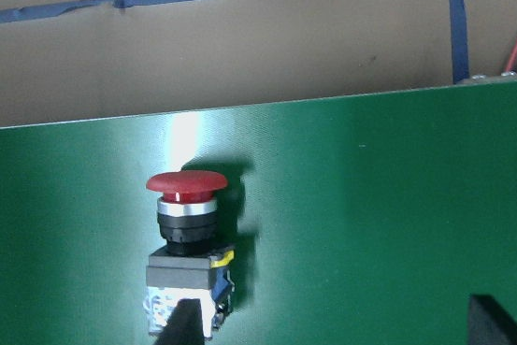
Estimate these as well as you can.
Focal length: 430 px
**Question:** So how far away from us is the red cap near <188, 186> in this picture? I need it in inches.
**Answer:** 8.4 inches

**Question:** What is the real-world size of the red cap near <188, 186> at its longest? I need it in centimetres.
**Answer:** 3.8 centimetres

